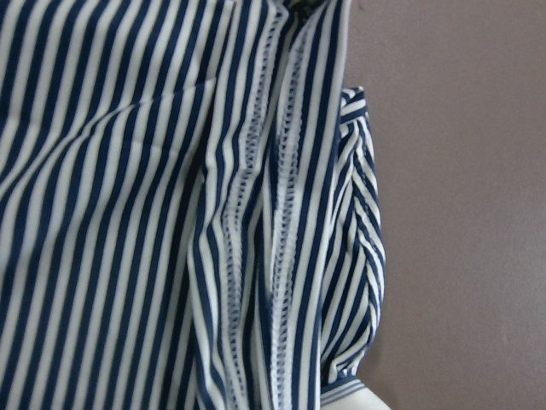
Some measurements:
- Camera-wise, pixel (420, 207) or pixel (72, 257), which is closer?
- Pixel (72, 257).
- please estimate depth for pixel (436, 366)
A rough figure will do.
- 0.18 m.
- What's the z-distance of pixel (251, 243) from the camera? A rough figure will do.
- 0.15 m.
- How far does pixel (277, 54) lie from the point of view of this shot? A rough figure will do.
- 0.15 m.
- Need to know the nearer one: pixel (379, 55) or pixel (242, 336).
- Pixel (242, 336).
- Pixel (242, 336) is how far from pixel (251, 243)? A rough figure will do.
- 0.03 m.
